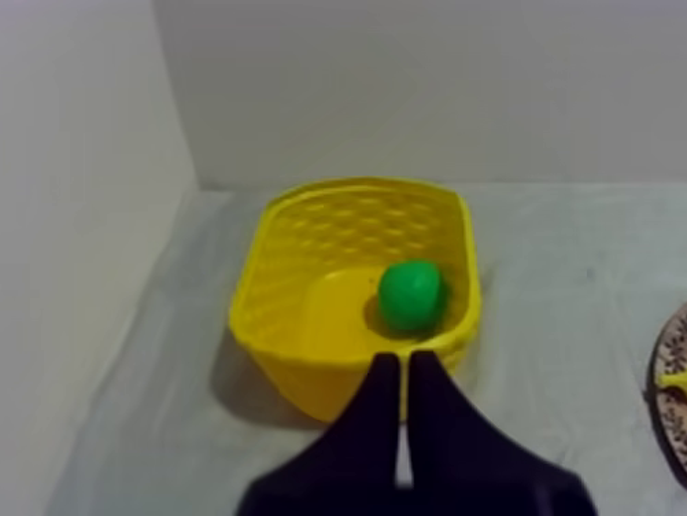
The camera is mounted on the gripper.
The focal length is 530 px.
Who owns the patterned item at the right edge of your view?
I can't tell from the photo who owns it.
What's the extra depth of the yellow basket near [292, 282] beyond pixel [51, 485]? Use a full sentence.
The yellow basket near [292, 282] is more remote from the camera than pixel [51, 485] by 5.1 inches.
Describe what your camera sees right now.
A yellow basket with a rounded green object inside sits on a pale surface, with light walls behind and to the left. Part of a round, patterned item with something yellow on it shows at the right edge. My dark gripper fingers reach in from the bottom, in front of the basket.
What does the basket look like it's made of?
Probably plastic
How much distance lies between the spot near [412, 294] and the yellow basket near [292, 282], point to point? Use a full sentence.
Measured in 3D, the distance from the spot near [412, 294] to the yellow basket near [292, 282] is 5.1 inches.
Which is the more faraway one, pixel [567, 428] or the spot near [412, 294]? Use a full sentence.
Of the two, pixel [567, 428] and the spot near [412, 294], the farther is the spot near [412, 294].
